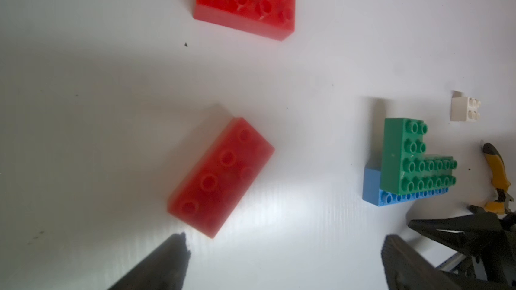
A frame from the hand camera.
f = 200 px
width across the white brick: 1.4 in
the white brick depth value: 10.9 in
